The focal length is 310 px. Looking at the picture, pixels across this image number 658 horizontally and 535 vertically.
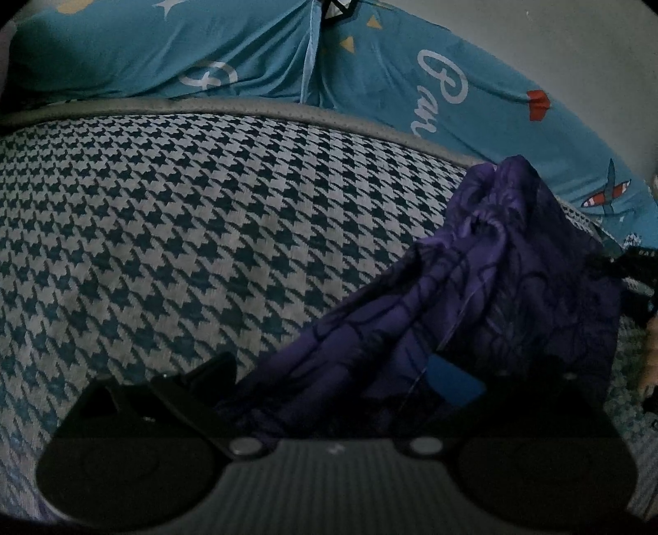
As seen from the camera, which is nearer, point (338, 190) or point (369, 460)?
point (369, 460)

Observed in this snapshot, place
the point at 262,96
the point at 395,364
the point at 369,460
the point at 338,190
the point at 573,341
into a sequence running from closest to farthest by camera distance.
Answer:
the point at 369,460
the point at 395,364
the point at 573,341
the point at 338,190
the point at 262,96

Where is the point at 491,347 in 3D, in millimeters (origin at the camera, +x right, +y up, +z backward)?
(99, -40, -173)

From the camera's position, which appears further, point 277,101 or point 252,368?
point 277,101

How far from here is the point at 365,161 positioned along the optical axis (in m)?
0.291

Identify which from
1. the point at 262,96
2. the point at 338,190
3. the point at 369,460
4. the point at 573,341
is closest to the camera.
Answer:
the point at 369,460

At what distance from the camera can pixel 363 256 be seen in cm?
22.2

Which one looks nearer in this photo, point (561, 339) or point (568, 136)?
point (561, 339)

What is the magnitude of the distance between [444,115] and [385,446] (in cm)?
40.3

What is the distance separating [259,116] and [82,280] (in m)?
0.254

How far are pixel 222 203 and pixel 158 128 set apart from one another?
144 mm

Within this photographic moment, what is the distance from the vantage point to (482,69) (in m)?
0.306

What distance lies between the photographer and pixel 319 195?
24.3 centimetres

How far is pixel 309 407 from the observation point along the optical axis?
0.126 m

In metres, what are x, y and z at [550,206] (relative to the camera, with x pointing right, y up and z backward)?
(0.240, 0.086, -0.273)

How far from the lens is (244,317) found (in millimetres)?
173

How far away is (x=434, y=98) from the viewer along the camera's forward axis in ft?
1.072

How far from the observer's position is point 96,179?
0.191 meters

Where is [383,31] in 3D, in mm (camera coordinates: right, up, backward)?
(58, 303, -272)

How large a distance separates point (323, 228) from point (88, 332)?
0.177 metres

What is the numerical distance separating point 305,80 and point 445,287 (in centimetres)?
28.8

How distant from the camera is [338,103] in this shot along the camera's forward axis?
321 millimetres

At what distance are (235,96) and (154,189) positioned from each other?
0.177m
